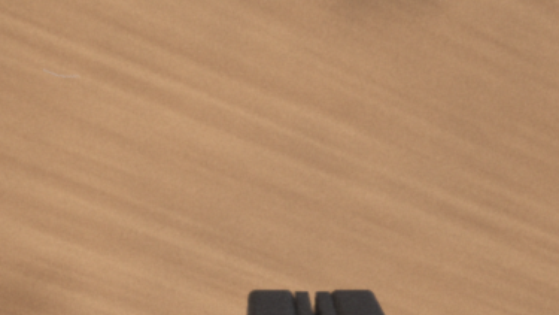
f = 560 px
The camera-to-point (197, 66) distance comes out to 11.7cm.
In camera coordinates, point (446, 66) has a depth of 12.5cm.
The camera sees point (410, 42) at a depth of 12.1cm.
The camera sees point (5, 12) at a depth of 10.8cm.
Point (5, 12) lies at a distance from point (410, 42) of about 8.4cm.
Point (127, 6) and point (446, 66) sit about 6.8cm from each other.
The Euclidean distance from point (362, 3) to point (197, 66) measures 3.6cm.
